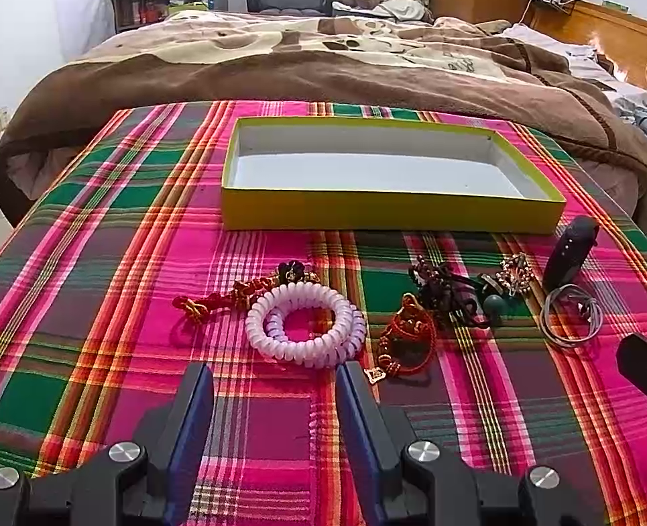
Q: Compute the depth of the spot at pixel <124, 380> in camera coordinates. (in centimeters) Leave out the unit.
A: 18.6
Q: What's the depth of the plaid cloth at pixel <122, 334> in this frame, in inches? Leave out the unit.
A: 8.2
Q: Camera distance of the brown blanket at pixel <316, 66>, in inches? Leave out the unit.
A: 34.9
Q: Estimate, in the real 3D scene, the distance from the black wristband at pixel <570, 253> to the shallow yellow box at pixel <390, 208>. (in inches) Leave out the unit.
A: 5.2
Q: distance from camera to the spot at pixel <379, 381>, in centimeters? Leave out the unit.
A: 20.1
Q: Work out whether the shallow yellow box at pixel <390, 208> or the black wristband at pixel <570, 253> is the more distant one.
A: shallow yellow box
